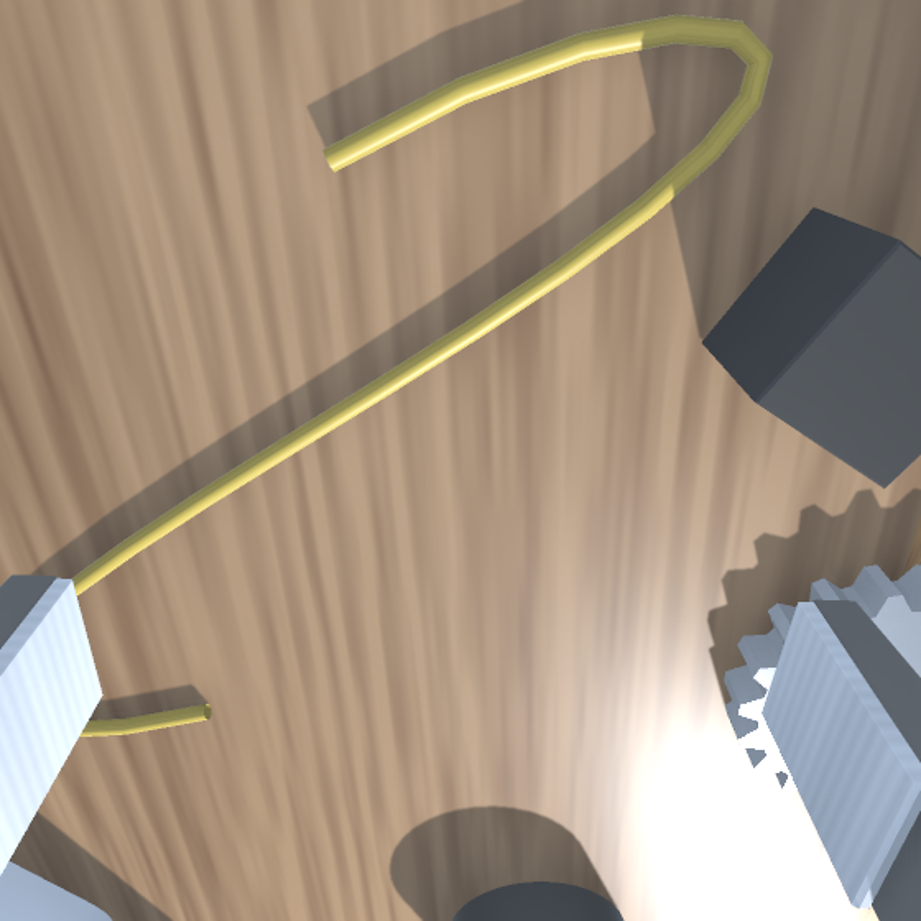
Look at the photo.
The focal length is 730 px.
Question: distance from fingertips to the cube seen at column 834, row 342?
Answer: Around 0.067m

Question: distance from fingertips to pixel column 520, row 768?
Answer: Around 0.103m

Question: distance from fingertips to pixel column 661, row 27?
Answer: Around 0.089m

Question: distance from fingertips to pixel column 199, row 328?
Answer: Around 0.072m

